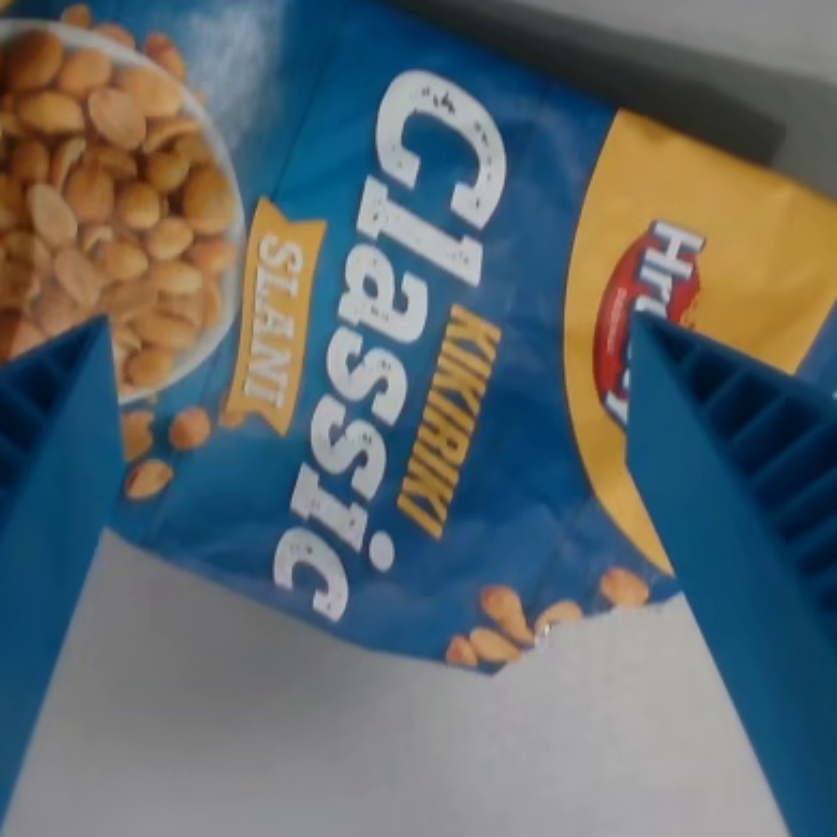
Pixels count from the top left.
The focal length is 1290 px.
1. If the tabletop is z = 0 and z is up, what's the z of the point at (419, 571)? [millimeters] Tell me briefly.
It's 24mm up.
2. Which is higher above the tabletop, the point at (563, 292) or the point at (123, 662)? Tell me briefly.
It's the point at (563, 292).
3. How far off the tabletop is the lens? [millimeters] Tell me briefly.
It's 277mm up.
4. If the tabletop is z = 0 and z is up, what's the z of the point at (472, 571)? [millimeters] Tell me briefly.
It's 27mm up.
